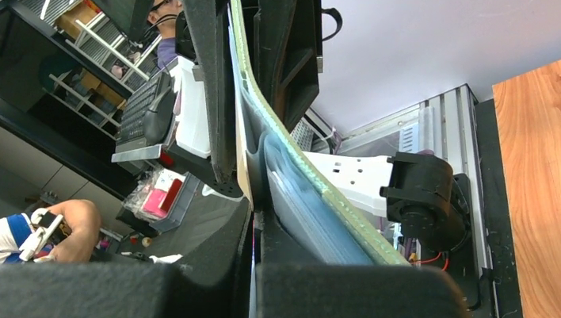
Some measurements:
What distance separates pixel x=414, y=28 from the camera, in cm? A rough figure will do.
58 centimetres

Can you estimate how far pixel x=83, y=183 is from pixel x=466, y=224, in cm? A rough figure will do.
413 centimetres

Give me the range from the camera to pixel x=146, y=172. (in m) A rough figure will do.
4.19 metres

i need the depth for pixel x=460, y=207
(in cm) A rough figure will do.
46 centimetres

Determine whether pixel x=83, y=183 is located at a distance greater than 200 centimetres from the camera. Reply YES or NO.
YES

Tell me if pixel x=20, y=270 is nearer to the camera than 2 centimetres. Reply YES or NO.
NO

